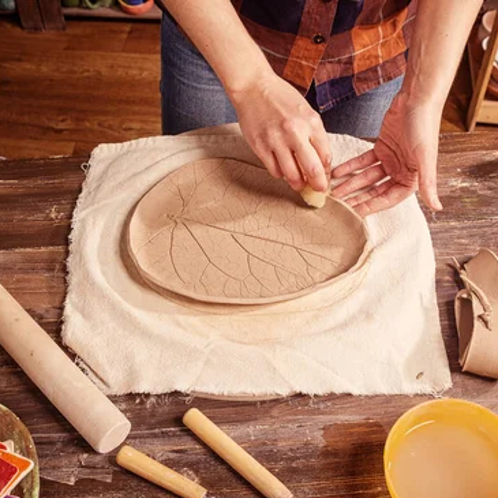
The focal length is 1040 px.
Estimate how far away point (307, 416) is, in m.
1.092
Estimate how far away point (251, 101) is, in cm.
123.2
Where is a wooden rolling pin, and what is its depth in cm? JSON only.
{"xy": [22, 336], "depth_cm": 110.0}
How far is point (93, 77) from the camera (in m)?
2.401
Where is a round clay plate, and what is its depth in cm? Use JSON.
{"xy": [239, 235], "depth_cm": 119.1}
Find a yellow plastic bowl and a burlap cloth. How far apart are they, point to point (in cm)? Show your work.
Yellow plastic bowl: pixel (456, 470), depth ≈ 104.0 cm
Burlap cloth: pixel (246, 339), depth ≈ 113.6 cm
Offset across the image ≈ 24.8 cm
Depth offset = 113.6 - 104.0 = 9.6 cm
Distance = √(offset across the image² + depth offset²) = √(24.8² + 9.6²) = 26.6 cm
